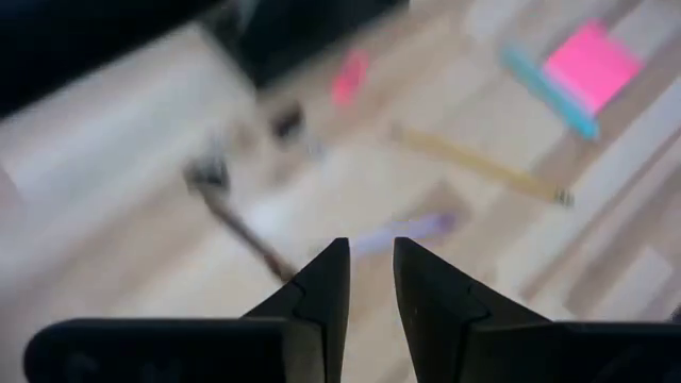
Operator: How far in front of the tool tip does the brown pen at (x=244, y=234) sit along the tool axis, ignoring sideways offset? Report lengths in millimetres.
Robot: 164 mm
Operator: Exercise: find the lateral displacement from the fingertips to the brown pen at (x=244, y=234). Report lengths in millimetres.
Robot: left by 94 mm
